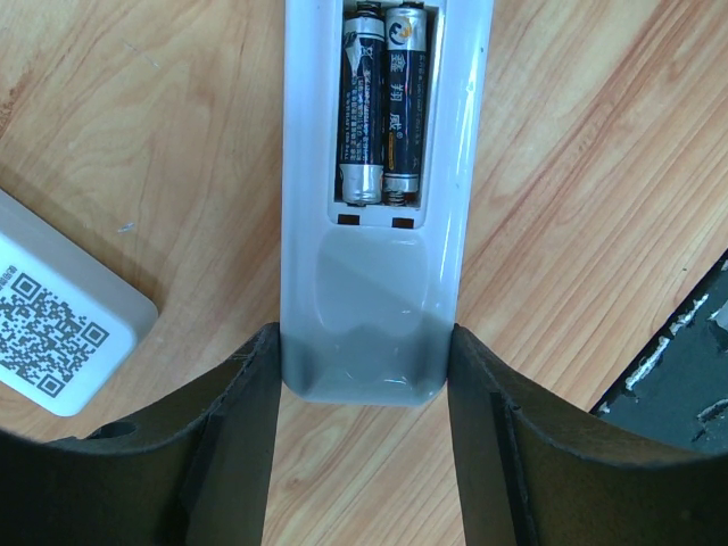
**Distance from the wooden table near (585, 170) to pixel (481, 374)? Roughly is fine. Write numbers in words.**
Eight centimetres

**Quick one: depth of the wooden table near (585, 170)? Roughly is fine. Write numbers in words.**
Fifteen centimetres

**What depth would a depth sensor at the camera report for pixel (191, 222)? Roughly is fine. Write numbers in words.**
Fourteen centimetres

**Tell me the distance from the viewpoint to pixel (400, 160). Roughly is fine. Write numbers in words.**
Twelve centimetres

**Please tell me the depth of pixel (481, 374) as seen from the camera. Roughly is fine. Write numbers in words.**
Eleven centimetres

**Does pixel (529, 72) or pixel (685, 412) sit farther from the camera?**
Pixel (685, 412)

